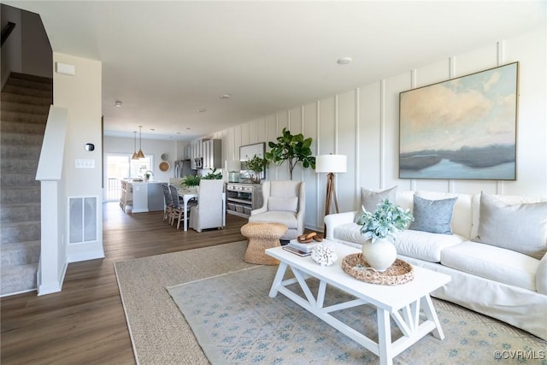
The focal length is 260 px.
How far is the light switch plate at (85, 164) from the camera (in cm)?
328.7
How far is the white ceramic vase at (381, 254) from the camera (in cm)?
168.8
